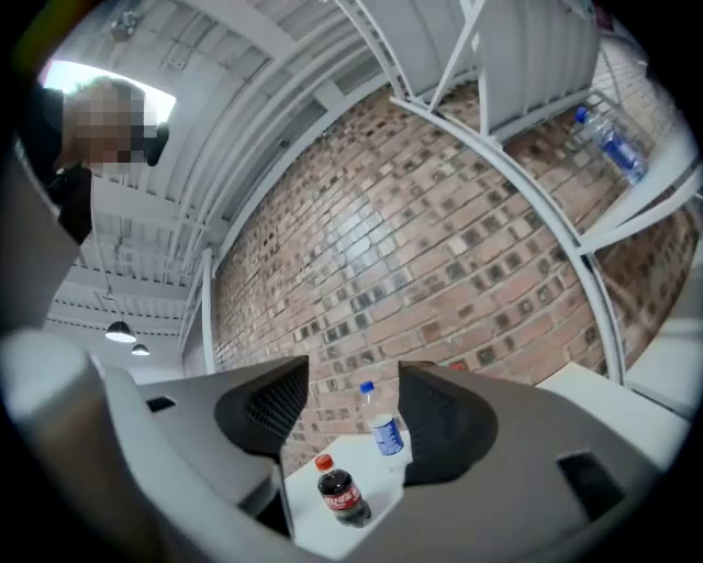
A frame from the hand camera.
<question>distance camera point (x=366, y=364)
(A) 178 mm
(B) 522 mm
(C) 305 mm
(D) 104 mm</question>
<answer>B</answer>
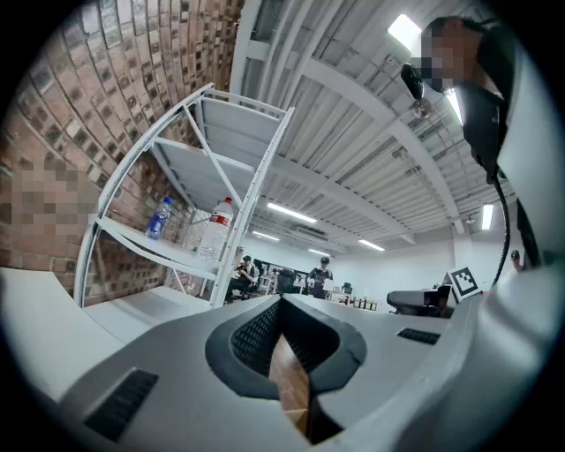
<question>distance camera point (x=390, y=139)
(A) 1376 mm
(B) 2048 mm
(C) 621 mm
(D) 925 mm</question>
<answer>A</answer>
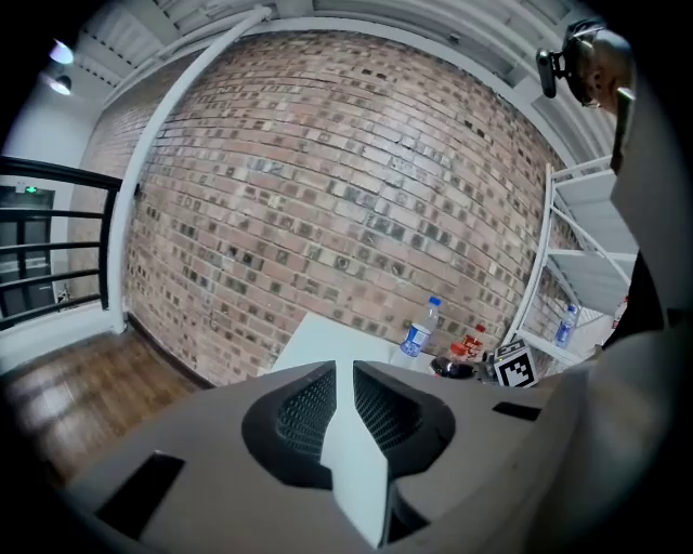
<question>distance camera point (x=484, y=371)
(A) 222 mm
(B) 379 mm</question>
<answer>A</answer>
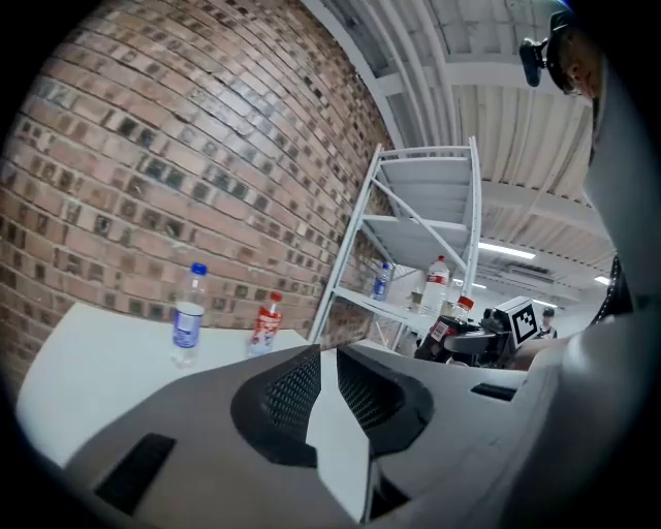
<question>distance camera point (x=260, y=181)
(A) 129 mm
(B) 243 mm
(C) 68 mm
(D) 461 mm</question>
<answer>D</answer>
